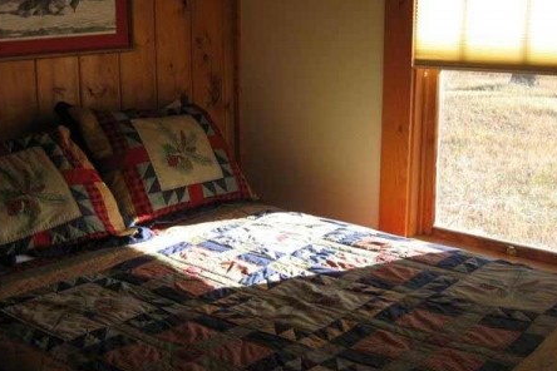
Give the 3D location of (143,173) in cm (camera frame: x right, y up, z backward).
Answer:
(-48, 4, -281)

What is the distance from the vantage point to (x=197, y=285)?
2309 millimetres

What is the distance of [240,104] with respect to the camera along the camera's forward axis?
366cm

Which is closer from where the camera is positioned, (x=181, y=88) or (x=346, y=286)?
(x=346, y=286)

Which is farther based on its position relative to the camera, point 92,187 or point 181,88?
point 181,88

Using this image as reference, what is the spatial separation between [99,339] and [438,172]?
1640mm

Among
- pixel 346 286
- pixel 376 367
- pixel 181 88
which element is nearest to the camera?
pixel 376 367

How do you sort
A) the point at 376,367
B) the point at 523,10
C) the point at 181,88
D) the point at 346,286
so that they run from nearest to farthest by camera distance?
the point at 376,367 → the point at 346,286 → the point at 523,10 → the point at 181,88

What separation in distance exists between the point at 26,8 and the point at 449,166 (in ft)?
5.49

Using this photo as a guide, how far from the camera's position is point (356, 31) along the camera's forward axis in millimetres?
3189

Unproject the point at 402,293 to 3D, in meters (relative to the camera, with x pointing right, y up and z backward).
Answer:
(0.34, -0.30, -2.23)

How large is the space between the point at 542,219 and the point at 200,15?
1.64 meters

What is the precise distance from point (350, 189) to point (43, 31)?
137 cm

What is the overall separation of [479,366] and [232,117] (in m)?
2.10

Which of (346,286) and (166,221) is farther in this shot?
(166,221)

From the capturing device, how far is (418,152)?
10.3ft

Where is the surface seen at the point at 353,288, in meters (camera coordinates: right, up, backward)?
(0.21, -0.29, -2.26)

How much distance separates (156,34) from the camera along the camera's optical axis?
3.26 meters

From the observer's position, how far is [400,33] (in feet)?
9.93

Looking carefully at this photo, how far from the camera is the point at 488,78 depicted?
2.90m

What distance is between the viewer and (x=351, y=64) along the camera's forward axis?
323cm

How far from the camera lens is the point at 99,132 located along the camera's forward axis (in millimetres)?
2851

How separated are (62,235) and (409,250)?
3.60ft
